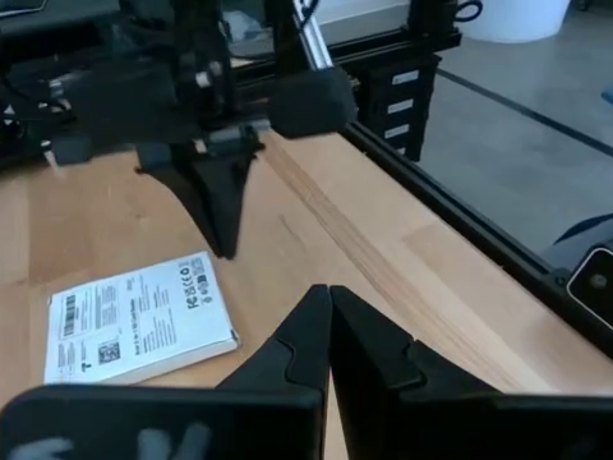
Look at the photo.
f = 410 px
1. Taking depth into account, what's the distance between the point at 321,206 and the point at 362,211 (meters)? Roughly is fine.
0.04
2. At what distance from the camera does the point at 321,206 appear (meters)? Roughly is fine.
0.38
3. Tell me how far into the scene the point at 450,142 sits, measured from the camera. Answer in meters. Roughly is fine.
2.08
4. Between the point at 362,211 and the point at 568,110, which is further from where the shot was taken?
point at 568,110
